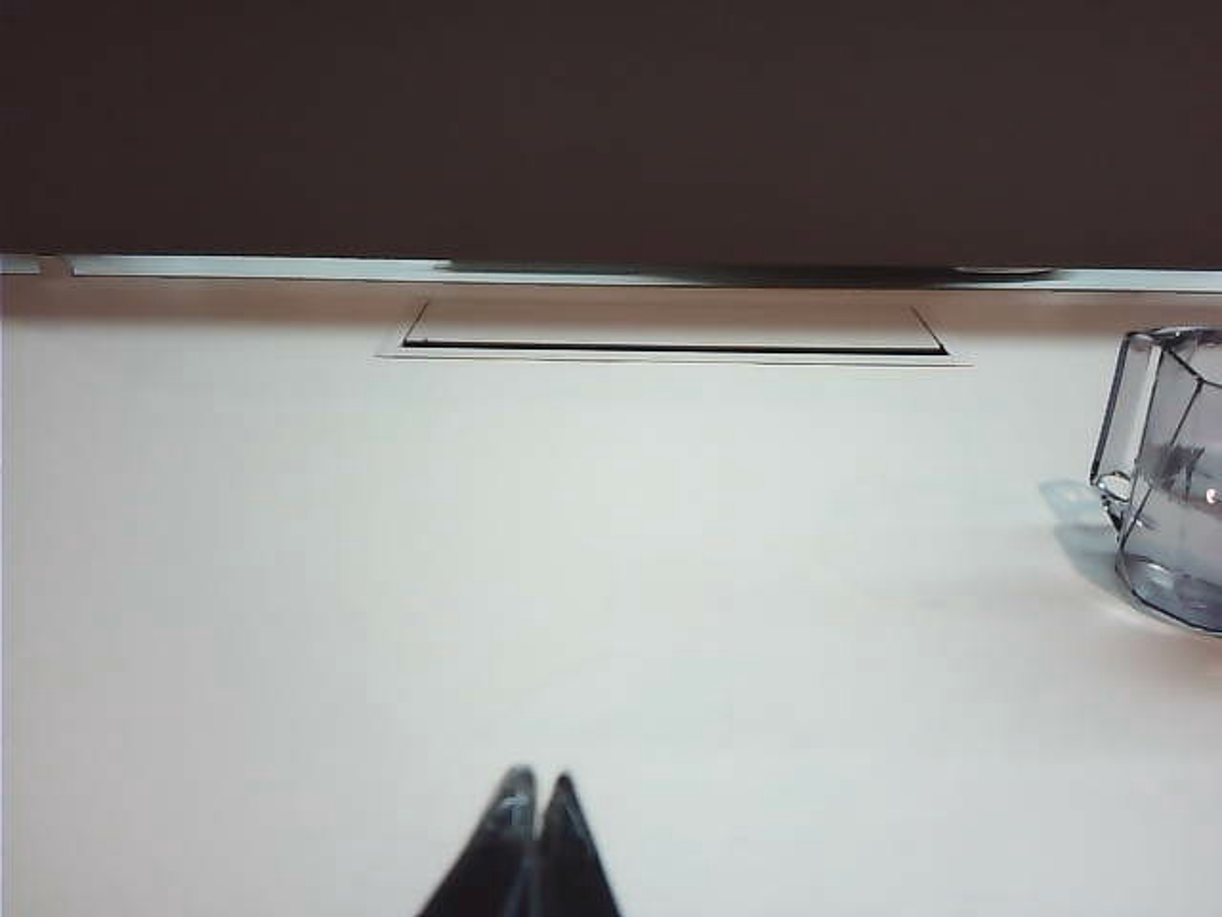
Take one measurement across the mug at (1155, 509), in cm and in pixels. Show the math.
True size: about 11.8 cm
Edge pixels: (1155, 329), (1155, 614)
Size in the image = 614 - 329 = 285 px
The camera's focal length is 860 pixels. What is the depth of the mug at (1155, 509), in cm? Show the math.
Distance from the camera = focal length * true size / size in the image = 860 * 11.8 / 285 = 35.6 cm
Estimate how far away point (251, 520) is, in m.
0.42
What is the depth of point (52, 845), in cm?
26.5
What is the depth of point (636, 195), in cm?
67.0
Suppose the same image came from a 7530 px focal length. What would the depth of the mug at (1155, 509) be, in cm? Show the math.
Distance from the camera = focal length * true size / size in the image = 7530 * 11.8 / 285 = 311.8 cm
